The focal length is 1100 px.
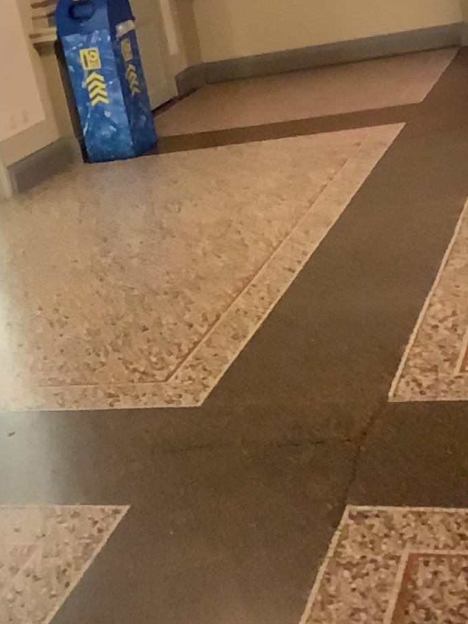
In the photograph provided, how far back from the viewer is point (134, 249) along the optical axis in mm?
4937

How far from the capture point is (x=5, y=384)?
3795 mm

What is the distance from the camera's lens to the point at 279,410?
319 centimetres

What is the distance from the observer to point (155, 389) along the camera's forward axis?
11.5ft

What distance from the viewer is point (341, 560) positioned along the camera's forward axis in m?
2.41

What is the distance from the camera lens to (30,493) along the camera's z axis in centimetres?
302

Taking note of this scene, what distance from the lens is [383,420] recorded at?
300 centimetres

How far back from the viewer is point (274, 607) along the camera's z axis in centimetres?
232
